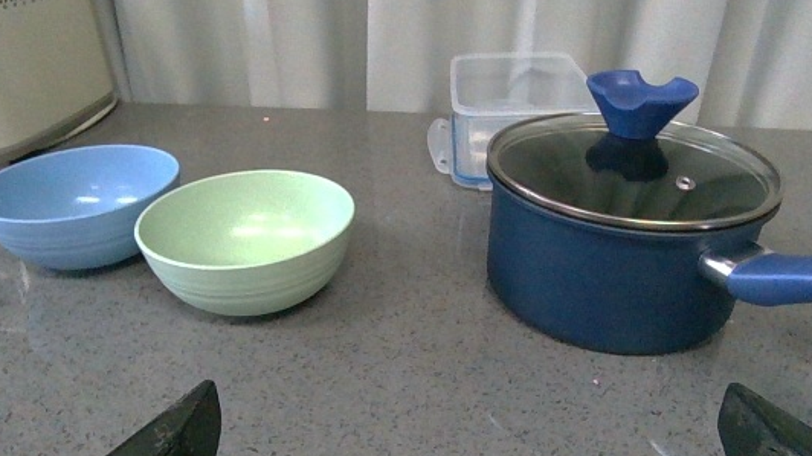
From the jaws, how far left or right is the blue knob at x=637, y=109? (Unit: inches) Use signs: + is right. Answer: 4.7
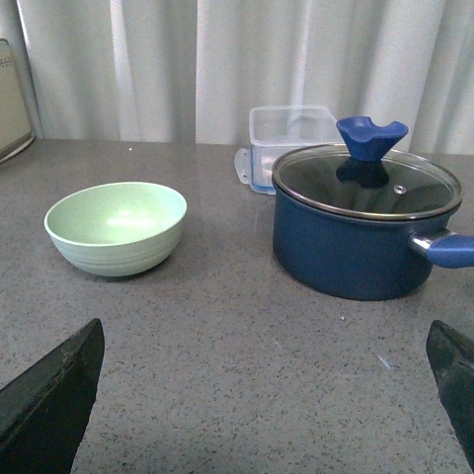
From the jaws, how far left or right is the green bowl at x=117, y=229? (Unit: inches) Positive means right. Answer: -5.2
